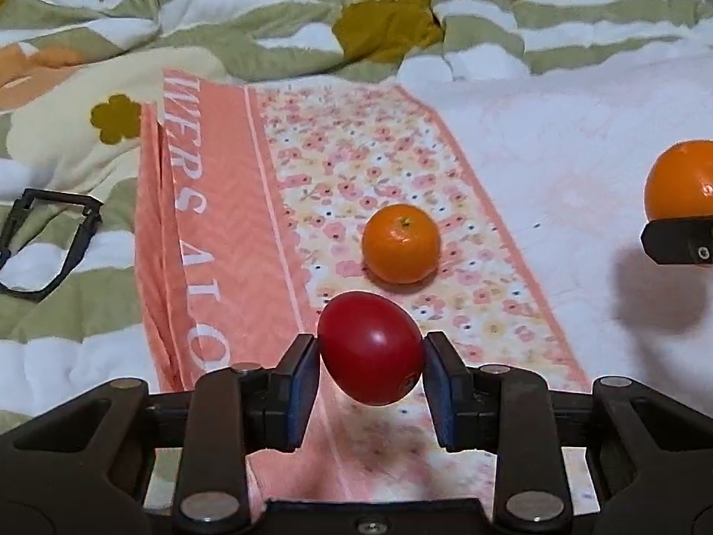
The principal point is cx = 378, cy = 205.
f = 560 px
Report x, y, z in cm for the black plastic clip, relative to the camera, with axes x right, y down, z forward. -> (-30.2, -1.4, 53.6)
